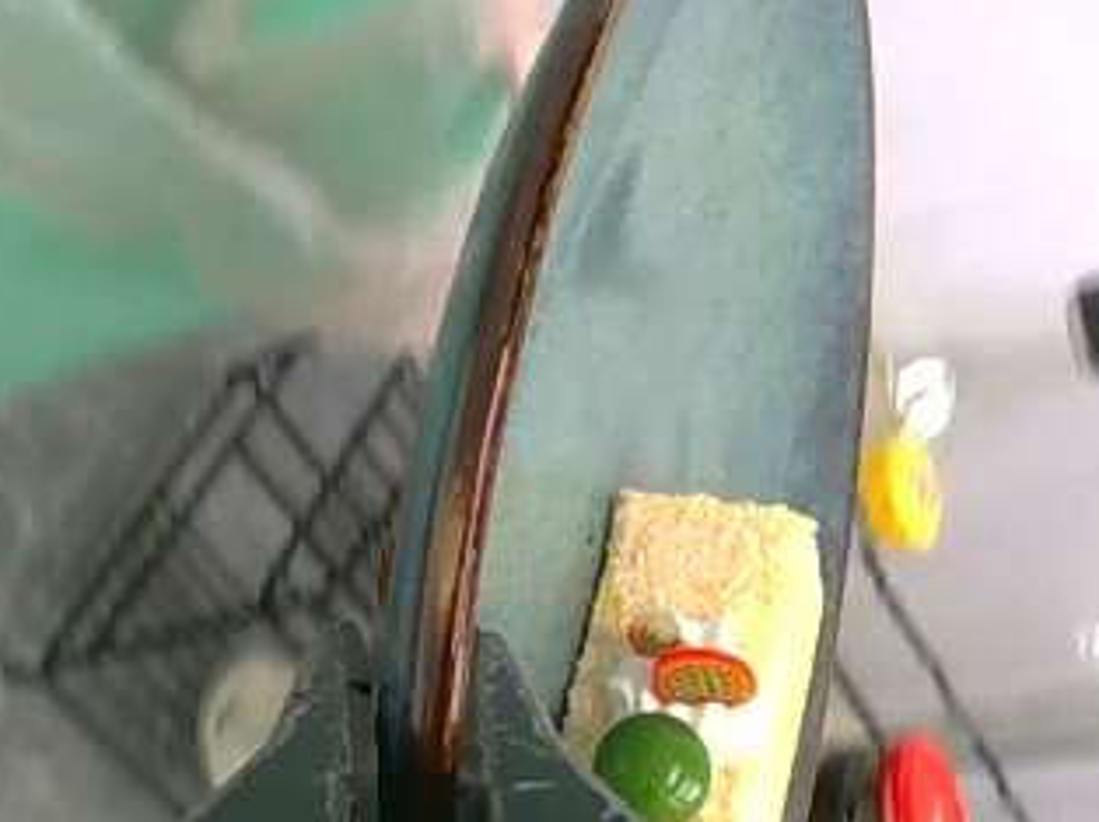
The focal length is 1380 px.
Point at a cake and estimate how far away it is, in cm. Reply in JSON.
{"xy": [708, 596], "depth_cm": 18.4}
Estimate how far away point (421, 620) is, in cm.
10.7
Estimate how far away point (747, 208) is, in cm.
22.0
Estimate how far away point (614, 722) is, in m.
0.179
